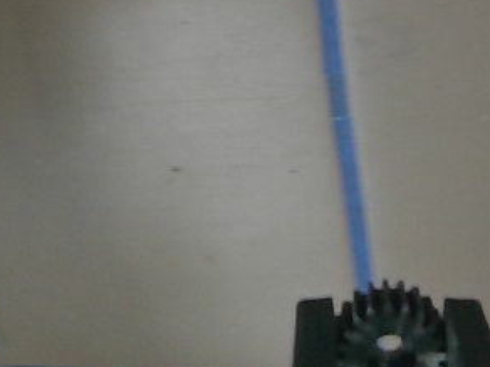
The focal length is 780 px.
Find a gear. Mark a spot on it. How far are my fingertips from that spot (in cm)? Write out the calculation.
Where the fingertips would meet: at (388, 349), depth ≈ 16.0 cm
Gear: at (391, 341), depth ≈ 14.1 cm
Forward = object depth - fingertip depth = 14.1 - 16.0 = -1.9 cm
Right of the fingertips ≈ -0.1 cm
Down from the fingertips ≈ -0.8 cm
Total distance = sqrt(forward^2 + right^2 + down^2) = sqrt((-1.9)^2 + (-0.1)^2 + (-0.8)^2) = 2.1 cm
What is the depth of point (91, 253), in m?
0.439
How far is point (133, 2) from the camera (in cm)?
39.0
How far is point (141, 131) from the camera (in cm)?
41.0
